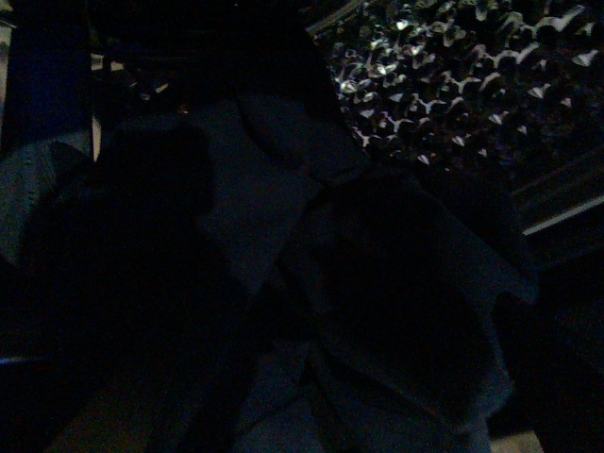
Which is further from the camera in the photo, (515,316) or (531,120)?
(531,120)

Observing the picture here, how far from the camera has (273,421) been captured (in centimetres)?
15.6

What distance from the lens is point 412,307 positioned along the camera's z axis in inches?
5.69

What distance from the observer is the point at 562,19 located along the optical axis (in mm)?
272

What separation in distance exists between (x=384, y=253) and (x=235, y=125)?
11.6cm

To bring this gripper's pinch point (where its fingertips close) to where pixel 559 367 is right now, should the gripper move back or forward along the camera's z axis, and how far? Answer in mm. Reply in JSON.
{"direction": "back", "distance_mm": 25}

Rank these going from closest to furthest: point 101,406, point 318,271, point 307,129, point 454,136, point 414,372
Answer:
point 101,406 < point 414,372 < point 318,271 < point 307,129 < point 454,136

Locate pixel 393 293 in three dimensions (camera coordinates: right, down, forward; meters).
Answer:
(0.037, 0.025, 0.153)

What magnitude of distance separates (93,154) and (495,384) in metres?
0.278

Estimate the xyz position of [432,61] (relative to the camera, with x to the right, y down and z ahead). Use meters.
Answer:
(0.120, -0.156, 0.344)

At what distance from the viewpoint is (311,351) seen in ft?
0.574

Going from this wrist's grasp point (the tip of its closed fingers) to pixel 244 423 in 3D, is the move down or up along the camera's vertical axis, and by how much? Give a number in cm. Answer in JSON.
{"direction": "down", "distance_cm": 5.9}

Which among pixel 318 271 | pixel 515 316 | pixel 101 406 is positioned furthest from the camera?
pixel 318 271

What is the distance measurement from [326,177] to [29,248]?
17.9 cm

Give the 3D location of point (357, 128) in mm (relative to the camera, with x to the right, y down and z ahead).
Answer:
(56, -103, 376)

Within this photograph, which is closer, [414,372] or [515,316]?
[515,316]

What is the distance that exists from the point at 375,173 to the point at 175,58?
0.257 metres

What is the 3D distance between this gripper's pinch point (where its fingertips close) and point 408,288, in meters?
0.058

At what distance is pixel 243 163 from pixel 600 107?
24.7cm

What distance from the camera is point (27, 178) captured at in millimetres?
233

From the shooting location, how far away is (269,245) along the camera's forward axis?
0.591 ft

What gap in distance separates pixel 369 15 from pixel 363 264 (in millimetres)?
339

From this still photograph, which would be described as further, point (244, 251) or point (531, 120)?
point (531, 120)

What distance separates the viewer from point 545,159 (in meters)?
0.274

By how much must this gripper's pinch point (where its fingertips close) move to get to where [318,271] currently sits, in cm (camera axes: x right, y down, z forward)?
(-0.2, 0.0, 7.9)

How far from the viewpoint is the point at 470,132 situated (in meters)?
0.312

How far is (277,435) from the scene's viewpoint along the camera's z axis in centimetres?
15.4
